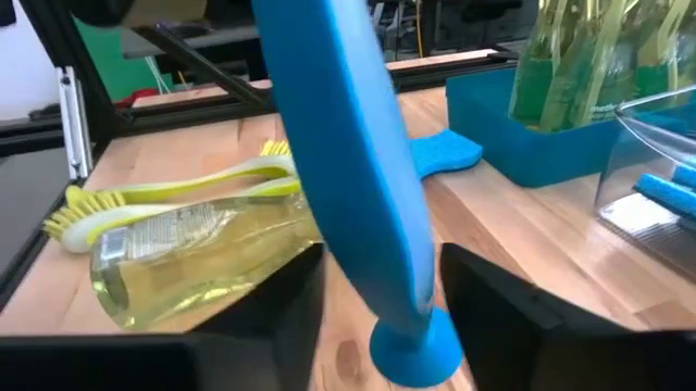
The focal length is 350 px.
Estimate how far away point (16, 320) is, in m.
0.27
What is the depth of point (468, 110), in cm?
42.7
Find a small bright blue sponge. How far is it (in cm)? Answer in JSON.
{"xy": [443, 152], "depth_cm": 41.1}
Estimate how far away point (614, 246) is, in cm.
29.9
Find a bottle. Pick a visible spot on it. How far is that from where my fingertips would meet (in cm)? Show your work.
Where the fingertips would meet: at (389, 256), depth ≈ 10.9 cm
Bottle: at (551, 34), depth ≈ 35.5 cm
Forward = object depth − fingertip depth = 35.5 − 10.9 = 24.6 cm
Right of the fingertips ≈ 19.0 cm
Down from the fingertips ≈ -18.4 cm
Distance = √(forward² + right² + down²) = √(24.6² + 19.0² + (-18.4)²) = 36.1 cm
